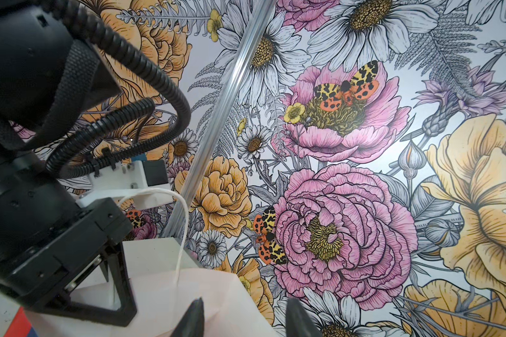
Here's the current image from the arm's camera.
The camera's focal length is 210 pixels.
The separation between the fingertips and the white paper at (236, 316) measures 7.4 in.
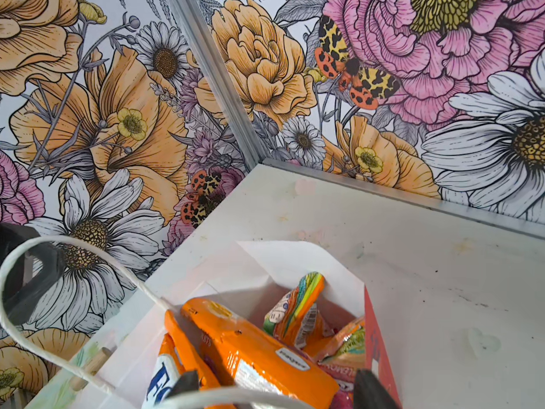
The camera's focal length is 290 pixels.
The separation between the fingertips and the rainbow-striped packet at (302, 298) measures 5.4 in.
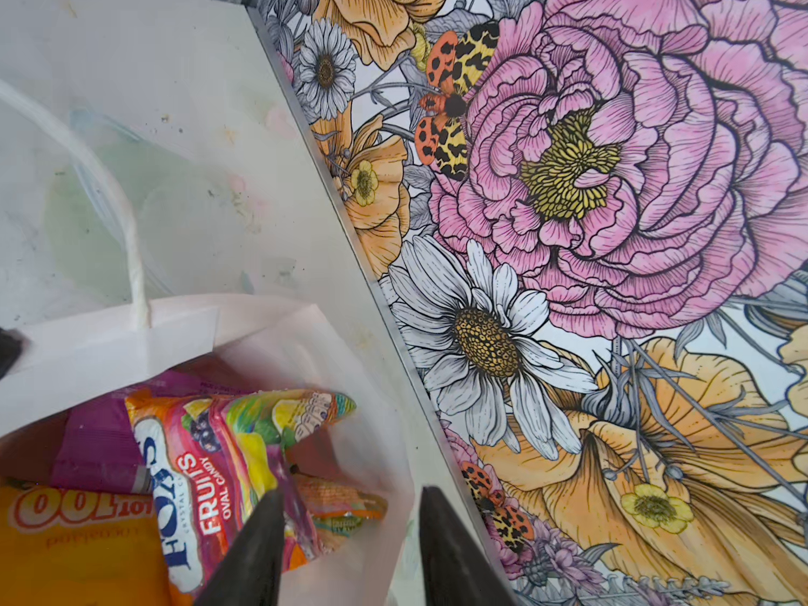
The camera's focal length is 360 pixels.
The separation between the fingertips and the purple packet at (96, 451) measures 7.9 in.
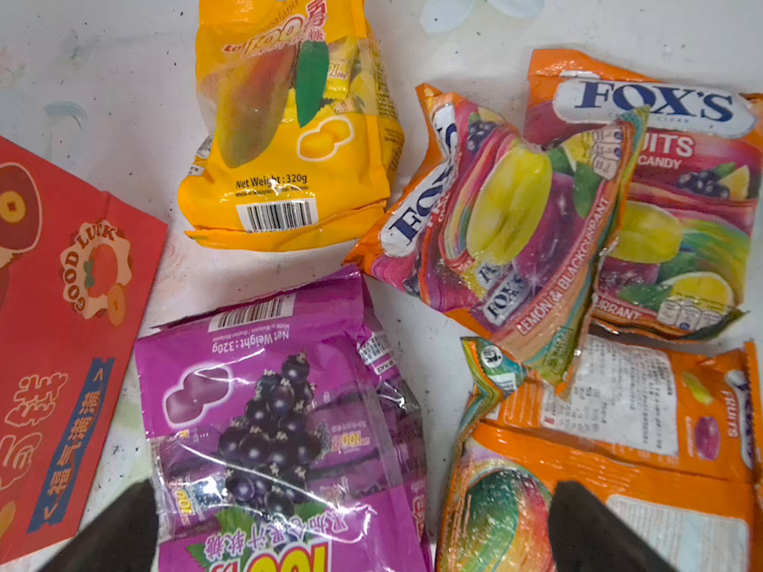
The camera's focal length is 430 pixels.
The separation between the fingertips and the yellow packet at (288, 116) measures 8.5 in.
